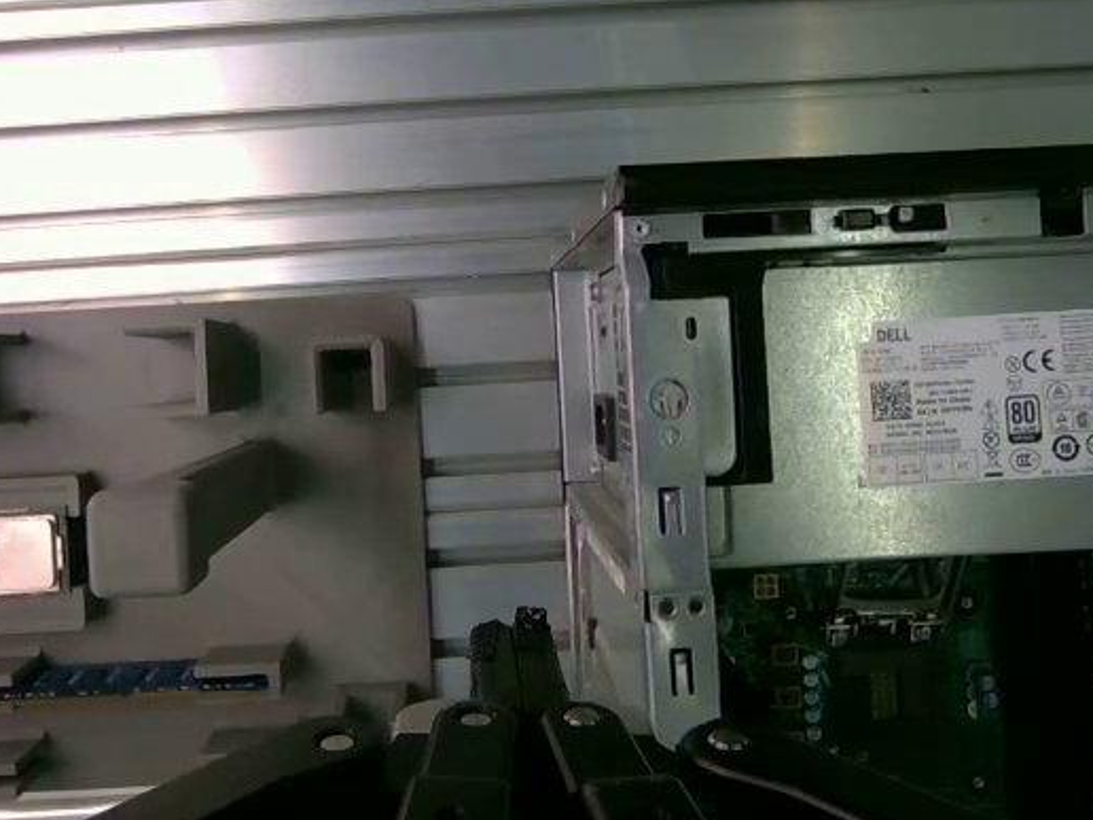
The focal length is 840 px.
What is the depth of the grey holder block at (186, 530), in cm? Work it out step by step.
Real span ≈ 3.1 cm
Opposite edges: (167, 474), (203, 576)
Span in the image = √((203 − 167)² + (576 − 474)²) = 108 px
Distance from the camera = focal length × real span / span in the image = 840 × 3.1 / 108 = 24.1 cm
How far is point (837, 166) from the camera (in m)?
0.205
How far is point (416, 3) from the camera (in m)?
0.380
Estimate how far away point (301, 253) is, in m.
0.376
